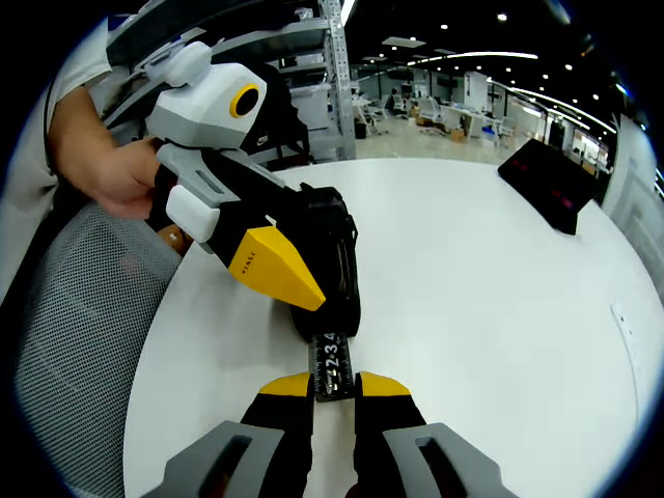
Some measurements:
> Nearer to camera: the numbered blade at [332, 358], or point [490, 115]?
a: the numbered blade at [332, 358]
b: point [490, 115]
a
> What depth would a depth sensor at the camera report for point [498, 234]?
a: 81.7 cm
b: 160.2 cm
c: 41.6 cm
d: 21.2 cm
d
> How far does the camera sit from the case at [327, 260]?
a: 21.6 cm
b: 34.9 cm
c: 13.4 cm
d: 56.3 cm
c
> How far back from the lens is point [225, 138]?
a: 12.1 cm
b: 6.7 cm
a
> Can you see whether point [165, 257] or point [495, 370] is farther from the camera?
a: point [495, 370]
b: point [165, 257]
b
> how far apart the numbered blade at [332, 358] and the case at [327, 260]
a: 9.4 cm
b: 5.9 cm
b
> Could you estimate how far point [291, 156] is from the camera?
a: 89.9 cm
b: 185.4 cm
a
